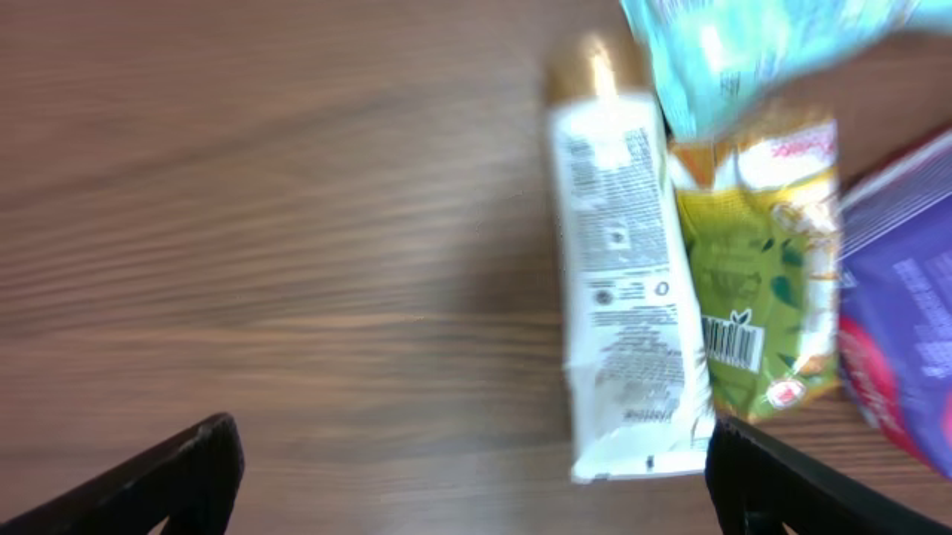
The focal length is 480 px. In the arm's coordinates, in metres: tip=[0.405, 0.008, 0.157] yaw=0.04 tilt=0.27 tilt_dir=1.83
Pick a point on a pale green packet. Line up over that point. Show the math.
Pale green packet: at (732, 46)
Spot straight below the gripper: (491, 279)
Offset right in the picture: about 0.103 m
Offset up in the picture: about 0.110 m
Picture right, in the arm's axes = (cos(yaw), sin(yaw)) = (cos(0.04), sin(0.04)) = (0.999, 0.040)
Picture up, in the arm's axes = (-sin(yaw), cos(yaw)) = (-0.040, 0.999)
Move = offset right * picture right + offset up * picture up = 0.103 * (0.999, 0.040) + 0.110 * (-0.040, 0.999) = (0.098, 0.114) m
Target = tip + move = (0.405, 0.008) + (0.098, 0.114) = (0.503, 0.122) m
Distance to move = sqrt(0.098^2 + 0.114^2) = 0.150 m
Lined up already (within 0.02 m)? 0.150 >= 0.02, so no
